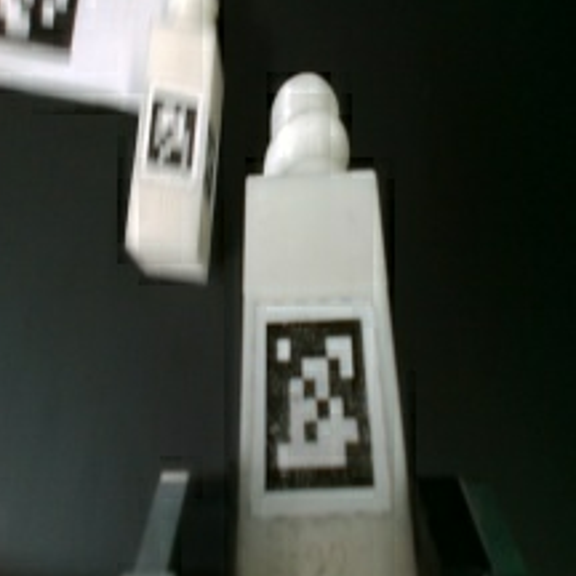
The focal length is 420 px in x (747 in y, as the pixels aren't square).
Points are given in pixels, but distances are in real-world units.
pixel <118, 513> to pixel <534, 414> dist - 20.0 cm
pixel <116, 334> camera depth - 20.4 cm
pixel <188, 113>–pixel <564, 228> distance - 19.3 cm
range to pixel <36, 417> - 19.8 cm
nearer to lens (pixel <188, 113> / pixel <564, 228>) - Pixel <188, 113>
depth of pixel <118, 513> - 19.4 cm
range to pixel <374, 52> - 22.8 cm
